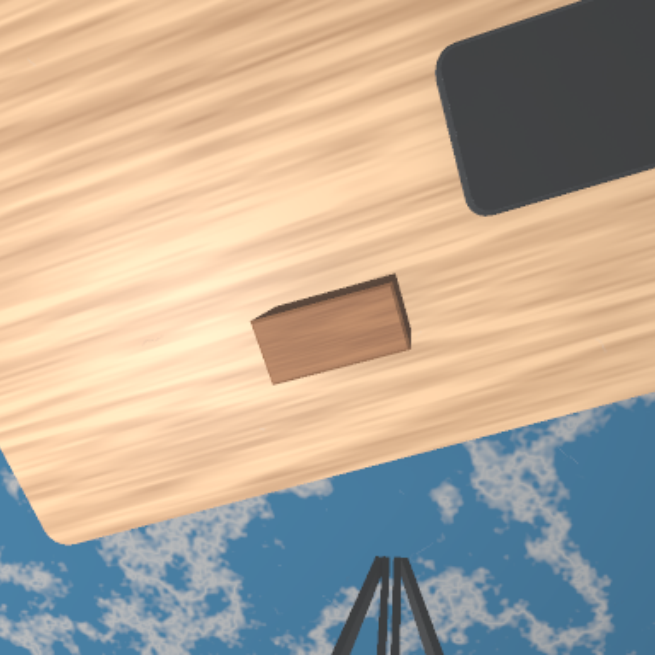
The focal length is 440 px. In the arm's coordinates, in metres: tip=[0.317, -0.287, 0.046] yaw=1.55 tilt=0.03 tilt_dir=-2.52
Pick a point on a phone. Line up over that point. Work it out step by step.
Phone: at (621, 91)
Going straight down, the gripper lands at: (402, 380)
Offset right in the image: about 0.082 m
Offset up in the image: about 0.128 m
Image right, in the arm's axes = (cos(yaw), sin(yaw)) = (cos(1.55), sin(1.55)) = (0.021, 1.000)
Image up, in the arm's axes = (-sin(yaw), cos(yaw)) = (-1.000, 0.021)
Move = offset right * image right + offset up * image up = 0.082 * (0.021, 1.000) + 0.128 * (-1.000, 0.021) = (-0.126, 0.085) m
Target = tip + move = (0.317, -0.287) + (-0.126, 0.085) = (0.191, -0.202) m
Length of the move = sqrt((-0.126)^2 + 0.085^2) = 0.152 m
Lined up before the move (within 0.02 m)? 0.152 >= 0.02, so no
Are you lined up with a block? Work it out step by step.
Block: at (333, 330)
Going straight down, the gripper lands at: (402, 380)
Offset right in the image: about -0.028 m
Offset up in the image: about 0.032 m
Image right, in the arm's axes = (cos(yaw), sin(yaw)) = (cos(1.55), sin(1.55)) = (0.021, 1.000)
Image up, in the arm's axes = (-sin(yaw), cos(yaw)) = (-1.000, 0.021)
Move = offset right * image right + offset up * image up = -0.028 * (0.021, 1.000) + 0.032 * (-1.000, 0.021) = (-0.033, -0.027) m
Target = tip + move = (0.317, -0.287) + (-0.033, -0.027) = (0.284, -0.314) m
Length of the move = sqrt((-0.033)^2 + (-0.027)^2) = 0.043 m
Lined up (within 0.02 m)? 0.043 >= 0.02, so no
